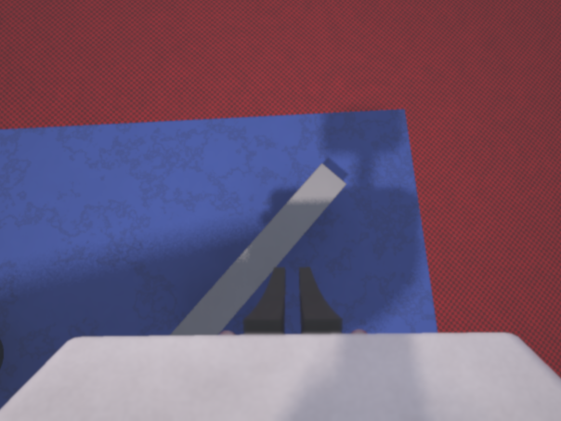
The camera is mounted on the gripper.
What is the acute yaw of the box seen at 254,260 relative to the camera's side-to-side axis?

49°

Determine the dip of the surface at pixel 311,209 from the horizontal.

0°

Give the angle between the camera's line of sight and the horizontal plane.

83°

